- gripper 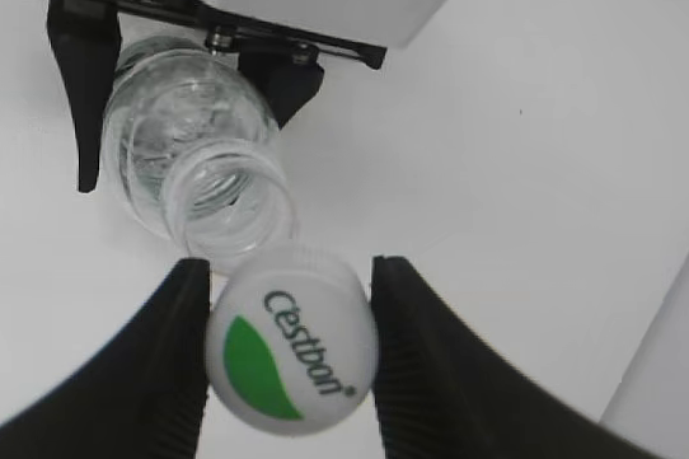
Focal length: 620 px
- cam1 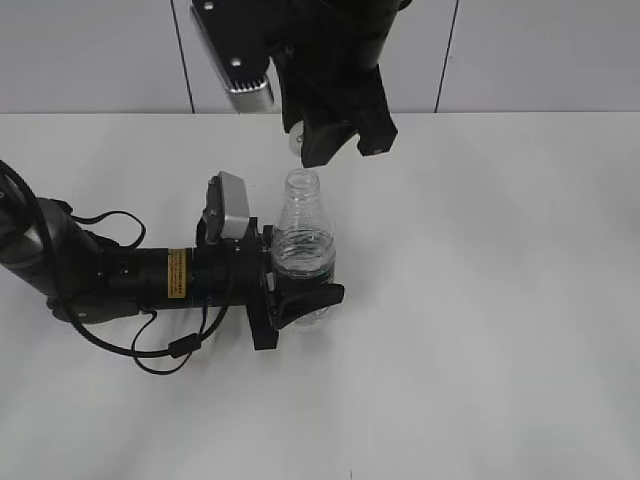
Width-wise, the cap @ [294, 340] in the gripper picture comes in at 2.9 cm.
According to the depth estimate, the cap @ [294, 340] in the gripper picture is 10.3 cm from the camera.
